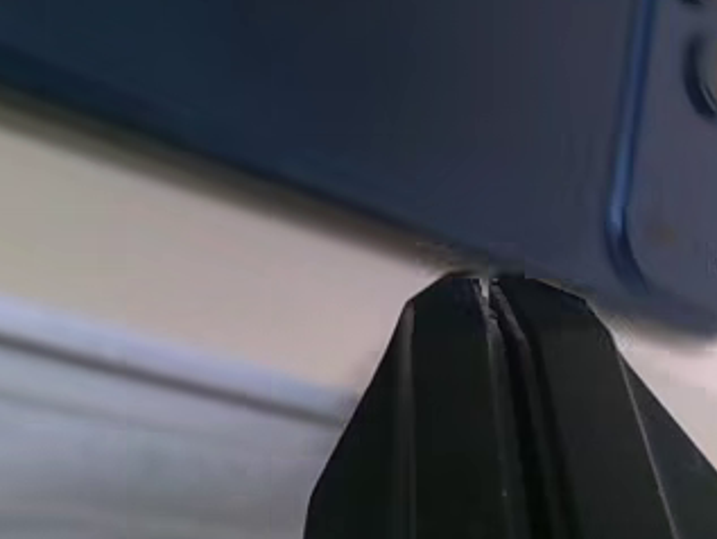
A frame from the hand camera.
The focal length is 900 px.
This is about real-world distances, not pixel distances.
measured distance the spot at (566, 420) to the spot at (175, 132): 6 cm
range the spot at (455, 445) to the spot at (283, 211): 6 cm
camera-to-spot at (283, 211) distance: 12 cm
